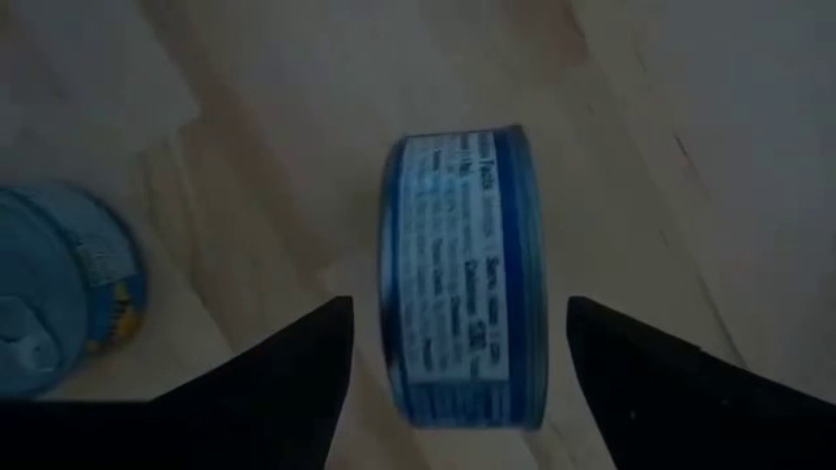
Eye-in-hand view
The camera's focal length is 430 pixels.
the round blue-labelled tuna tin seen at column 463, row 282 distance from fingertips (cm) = 1.5
